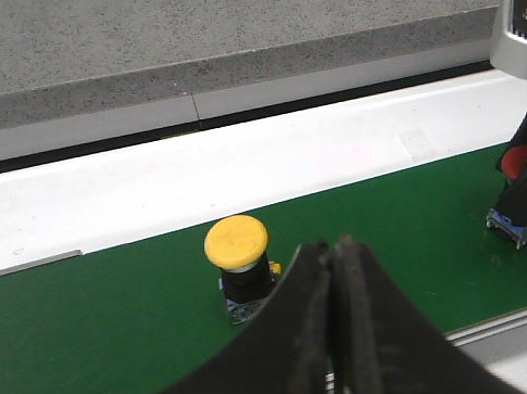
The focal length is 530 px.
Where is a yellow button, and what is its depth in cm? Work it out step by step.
Location: (236, 242)
Edge pixels: (207, 254), (265, 228)
Size in the image = sqrt((265 - 207)^2 + (254 - 228)^2) = 64 px
Physical size ≈ 3.5 cm
Distance from the camera = focal length * physical size / size in the image = 530 * 3.5 / 64 = 29.0 cm
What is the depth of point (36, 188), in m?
0.554
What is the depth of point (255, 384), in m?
0.065
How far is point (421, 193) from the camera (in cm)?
43.3
